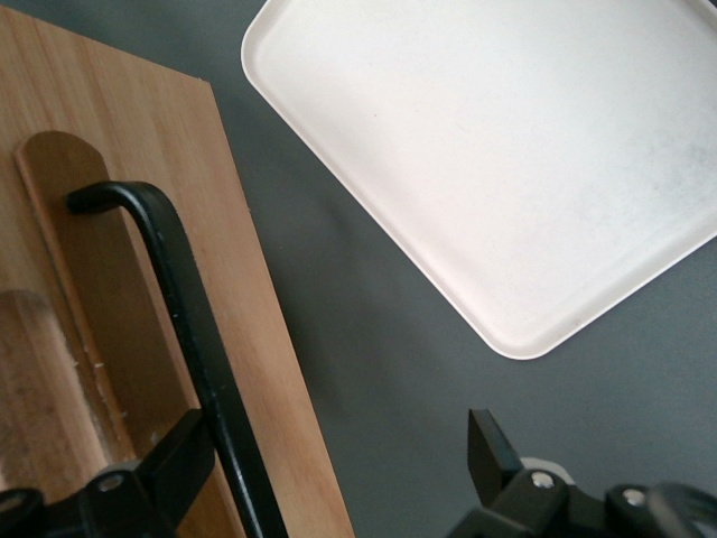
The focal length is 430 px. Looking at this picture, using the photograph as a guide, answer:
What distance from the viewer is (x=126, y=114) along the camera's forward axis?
18.7 cm

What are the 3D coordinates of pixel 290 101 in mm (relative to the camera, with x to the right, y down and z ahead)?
(-67, -153, 392)

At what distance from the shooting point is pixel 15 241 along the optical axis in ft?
0.426

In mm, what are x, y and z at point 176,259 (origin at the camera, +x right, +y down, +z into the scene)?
(-59, -3, 137)

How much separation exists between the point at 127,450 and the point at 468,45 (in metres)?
0.348

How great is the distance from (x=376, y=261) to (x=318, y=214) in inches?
2.80

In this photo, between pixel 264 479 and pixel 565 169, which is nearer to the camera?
pixel 264 479

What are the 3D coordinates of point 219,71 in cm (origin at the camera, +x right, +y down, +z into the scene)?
(-13.8, -18.9, 40.8)

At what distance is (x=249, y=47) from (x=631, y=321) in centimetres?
40.3

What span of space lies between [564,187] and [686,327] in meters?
0.145

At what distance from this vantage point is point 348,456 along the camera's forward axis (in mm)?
456

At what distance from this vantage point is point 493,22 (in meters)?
0.330

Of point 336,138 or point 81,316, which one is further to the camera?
point 336,138

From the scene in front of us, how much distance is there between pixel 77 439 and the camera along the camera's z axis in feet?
0.432

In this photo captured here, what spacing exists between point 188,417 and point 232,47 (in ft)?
1.222

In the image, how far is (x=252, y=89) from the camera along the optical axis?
1.317 ft

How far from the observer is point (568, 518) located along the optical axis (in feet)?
0.292

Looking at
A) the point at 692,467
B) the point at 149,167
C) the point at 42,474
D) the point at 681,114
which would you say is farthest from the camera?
the point at 692,467

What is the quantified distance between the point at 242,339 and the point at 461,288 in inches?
8.77

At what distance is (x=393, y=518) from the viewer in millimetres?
455

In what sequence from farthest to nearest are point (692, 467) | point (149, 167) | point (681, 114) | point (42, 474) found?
point (692, 467) → point (681, 114) → point (149, 167) → point (42, 474)

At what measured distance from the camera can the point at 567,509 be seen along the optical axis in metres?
0.090

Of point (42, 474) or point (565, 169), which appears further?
point (565, 169)
